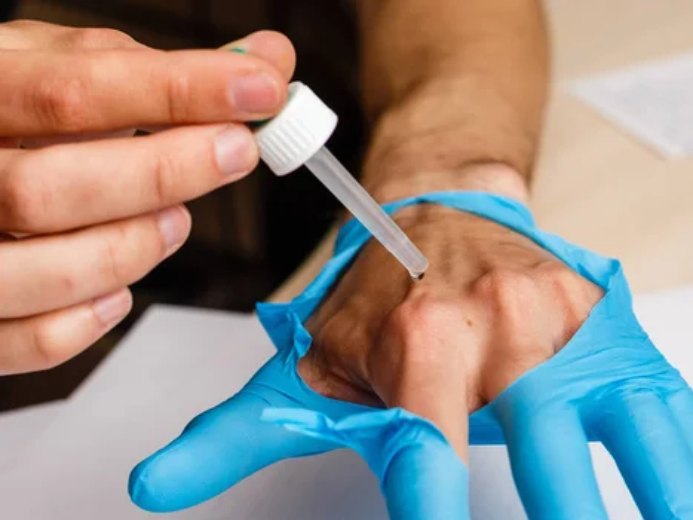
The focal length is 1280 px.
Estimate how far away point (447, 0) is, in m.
0.637
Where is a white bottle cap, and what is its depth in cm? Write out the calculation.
Position in the image: (296, 131)
Endpoints: (269, 167), (318, 97)
Span in pixels = √((318 - 269)² + (167 - 97)²) = 85 px
Real span ≈ 2.5 cm
Distance from the camera = focal length · real span / span in pixels = 1280 · 2.5 / 85 = 37.6 cm
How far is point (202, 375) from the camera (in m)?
0.509
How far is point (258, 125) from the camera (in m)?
0.374
